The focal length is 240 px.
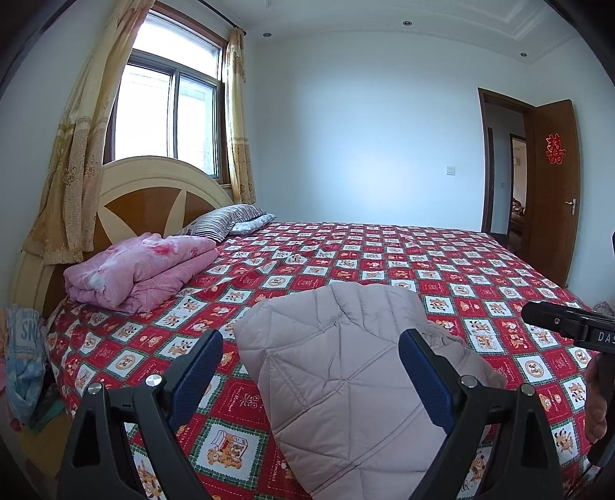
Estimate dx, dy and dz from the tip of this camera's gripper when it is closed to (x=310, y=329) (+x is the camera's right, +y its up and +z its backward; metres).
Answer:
(0.001, -0.050, -0.172)

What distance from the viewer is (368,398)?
209mm

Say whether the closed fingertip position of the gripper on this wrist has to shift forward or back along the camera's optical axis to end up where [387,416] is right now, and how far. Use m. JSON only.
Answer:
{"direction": "forward", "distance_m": 0.056}

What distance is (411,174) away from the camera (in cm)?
214.2

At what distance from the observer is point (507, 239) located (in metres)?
3.300

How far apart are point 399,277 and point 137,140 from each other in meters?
1.627

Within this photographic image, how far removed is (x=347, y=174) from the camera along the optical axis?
7.535 ft

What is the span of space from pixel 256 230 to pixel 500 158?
440.6 centimetres

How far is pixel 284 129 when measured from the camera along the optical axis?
7.414 feet

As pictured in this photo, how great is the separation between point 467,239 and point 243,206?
4.738 ft

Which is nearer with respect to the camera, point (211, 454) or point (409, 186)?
point (211, 454)

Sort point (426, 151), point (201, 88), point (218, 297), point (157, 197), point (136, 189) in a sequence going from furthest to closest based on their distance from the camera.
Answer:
point (426, 151) → point (201, 88) → point (157, 197) → point (136, 189) → point (218, 297)

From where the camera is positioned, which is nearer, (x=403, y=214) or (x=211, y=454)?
(x=211, y=454)

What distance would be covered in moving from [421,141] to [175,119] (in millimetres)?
2244

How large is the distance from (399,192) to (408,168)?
0.274 meters

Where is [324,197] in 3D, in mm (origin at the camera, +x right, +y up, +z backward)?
(150, 711, -2429)

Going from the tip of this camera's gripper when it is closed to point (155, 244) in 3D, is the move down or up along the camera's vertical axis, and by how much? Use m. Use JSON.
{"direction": "up", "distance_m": 0.107}

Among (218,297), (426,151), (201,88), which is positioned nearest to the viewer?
(218,297)

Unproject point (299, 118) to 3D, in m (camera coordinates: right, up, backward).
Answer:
(-0.111, 1.567, -2.183)

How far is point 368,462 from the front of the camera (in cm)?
15.1

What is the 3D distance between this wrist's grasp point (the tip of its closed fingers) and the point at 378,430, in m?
0.144

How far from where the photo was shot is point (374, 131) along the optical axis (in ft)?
6.810

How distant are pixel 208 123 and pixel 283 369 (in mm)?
2171

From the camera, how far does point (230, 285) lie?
0.719m

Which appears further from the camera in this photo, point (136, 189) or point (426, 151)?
point (426, 151)

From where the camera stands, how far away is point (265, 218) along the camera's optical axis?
1.640 metres

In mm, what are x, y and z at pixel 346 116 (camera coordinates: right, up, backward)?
(373, 1530, -2082)
